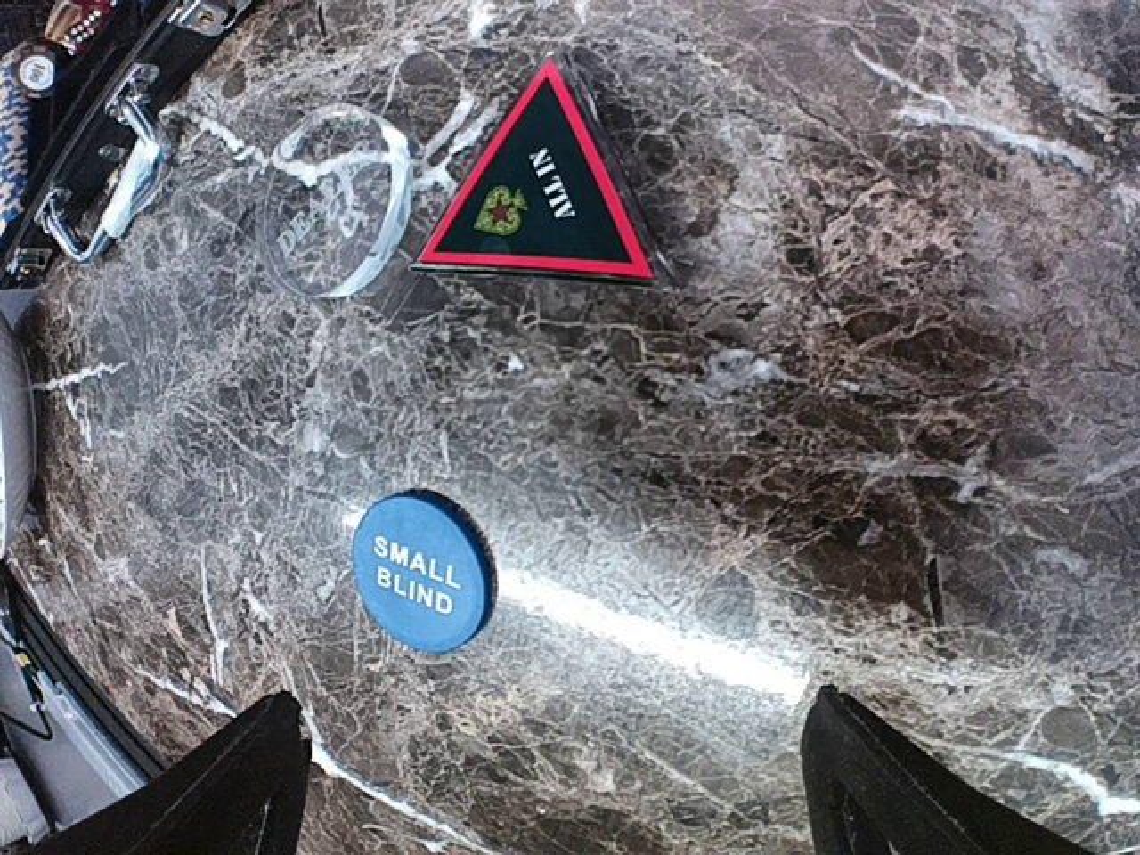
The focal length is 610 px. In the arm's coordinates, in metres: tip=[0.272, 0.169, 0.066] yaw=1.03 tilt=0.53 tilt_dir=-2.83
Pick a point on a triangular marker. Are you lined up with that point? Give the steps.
Triangular marker: at (540, 205)
Where the gripper would land: (649, 616)
Gap right in the image ~ -0.023 m
Gap up in the image ~ 0.098 m
Image right, in the arm's axes = (cos(yaw), sin(yaw)) = (cos(1.03), sin(1.03)) = (0.515, 0.857)
Image up, in the arm's axes = (-sin(yaw), cos(yaw)) = (-0.857, 0.515)
Move = gap right * image right + gap up * image up = -0.023 * (0.515, 0.857) + 0.098 * (-0.857, 0.515) = (-0.096, 0.031) m
Target = tip + move = (0.272, 0.169) + (-0.096, 0.031) = (0.176, 0.200) m
Distance to move = sqrt((-0.096)**2 + 0.031**2) = 0.101 m
Lined up (within 0.02 m)? 0.101 >= 0.02, so no
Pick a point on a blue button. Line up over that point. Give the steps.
Blue button: at (421, 560)
Where the gripper would land: (649, 616)
Gap right in the image ~ -0.065 m
Gap up in the image ~ 0.007 m
Image right, in the arm's axes = (cos(yaw), sin(yaw)) = (cos(1.03), sin(1.03)) = (0.515, 0.857)
Image up, in the arm's axes = (-sin(yaw), cos(yaw)) = (-0.857, 0.515)
Move = gap right * image right + gap up * image up = -0.065 * (0.515, 0.857) + 0.007 * (-0.857, 0.515) = (-0.039, -0.052) m
Target = tip + move = (0.272, 0.169) + (-0.039, -0.052) = (0.233, 0.117) m
Distance to move = sqrt((-0.039)**2 + (-0.052)**2) = 0.065 m
Lined up before moving (within 0.02 m)? 0.065 >= 0.02, so no
